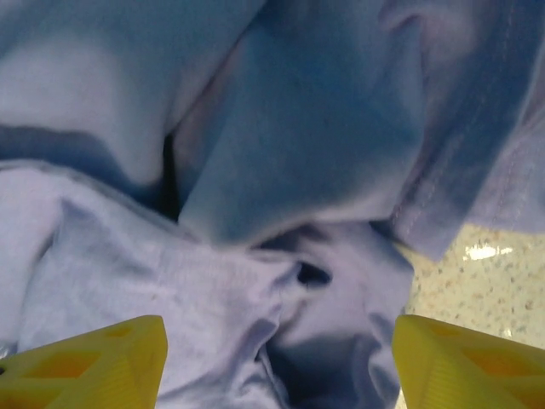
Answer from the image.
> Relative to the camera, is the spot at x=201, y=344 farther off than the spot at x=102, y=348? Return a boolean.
True
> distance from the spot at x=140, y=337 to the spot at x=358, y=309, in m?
0.114
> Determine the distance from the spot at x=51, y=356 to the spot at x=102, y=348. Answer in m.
0.010
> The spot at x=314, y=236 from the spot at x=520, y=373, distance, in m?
0.080
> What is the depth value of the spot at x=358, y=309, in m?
0.163
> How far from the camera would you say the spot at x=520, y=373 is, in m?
0.065
